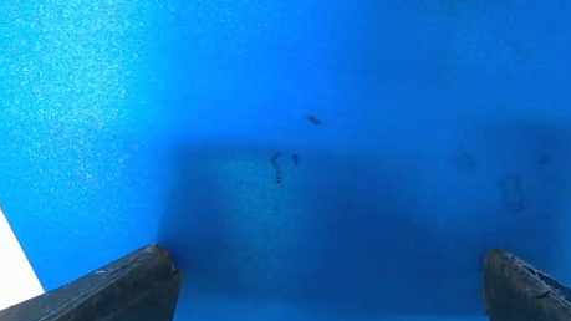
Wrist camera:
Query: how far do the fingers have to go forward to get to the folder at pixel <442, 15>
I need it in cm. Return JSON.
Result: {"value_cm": 3.0}
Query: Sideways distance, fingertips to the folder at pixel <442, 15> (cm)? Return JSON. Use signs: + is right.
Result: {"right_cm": 2.7}
